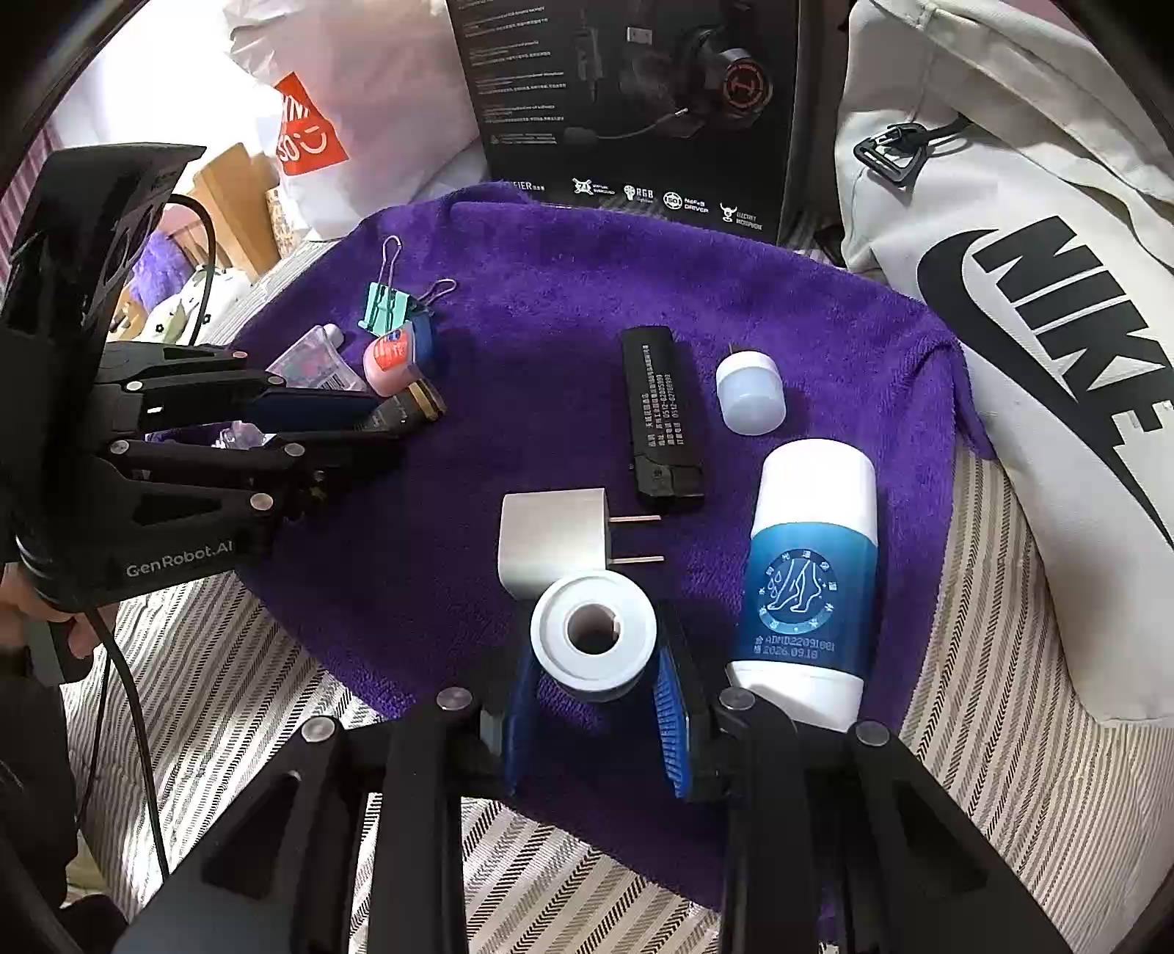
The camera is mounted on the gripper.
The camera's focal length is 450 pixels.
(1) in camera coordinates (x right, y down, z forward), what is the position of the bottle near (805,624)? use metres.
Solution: (0.045, 0.027, 0.088)
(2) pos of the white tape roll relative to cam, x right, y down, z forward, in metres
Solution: (-0.001, 0.031, 0.107)
